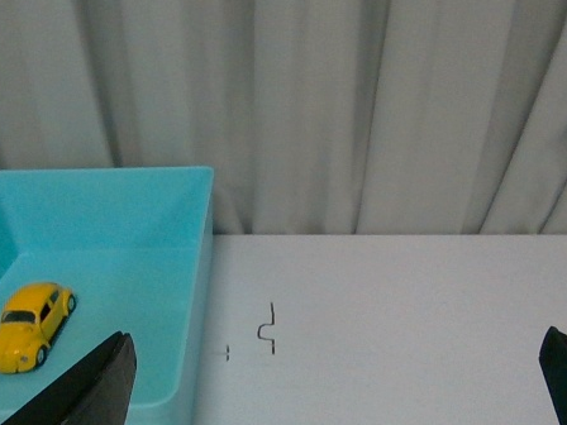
1. What's the remaining forward stroke to the yellow beetle toy in m?
0.243 meters.
2. side-to-side offset of the yellow beetle toy from fingertips
(Unit: m)
0.219 meters left.
